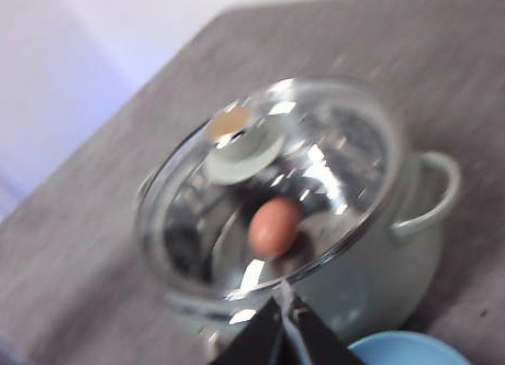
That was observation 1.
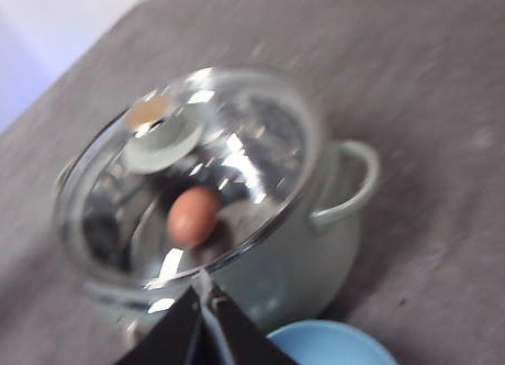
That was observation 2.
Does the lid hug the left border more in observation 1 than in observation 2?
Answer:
no
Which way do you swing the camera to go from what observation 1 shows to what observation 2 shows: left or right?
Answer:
right
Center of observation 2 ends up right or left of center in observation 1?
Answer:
right
